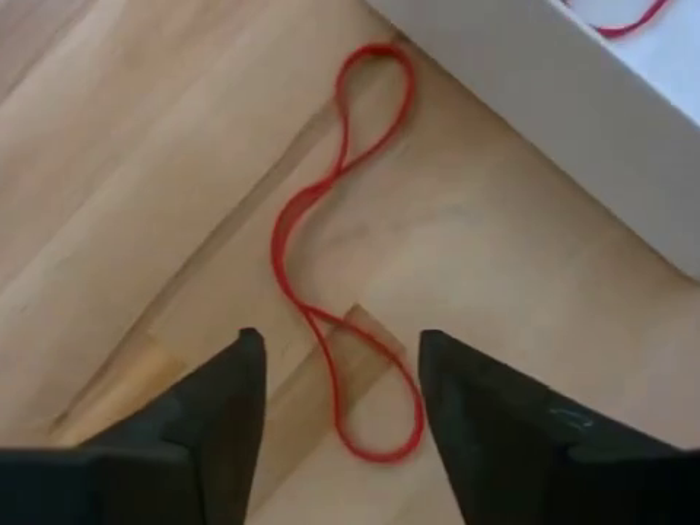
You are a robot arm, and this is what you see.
Robot, is the white basket at pixel <589, 131> under 20 centimeters from your finger tips? (yes/no)
Yes
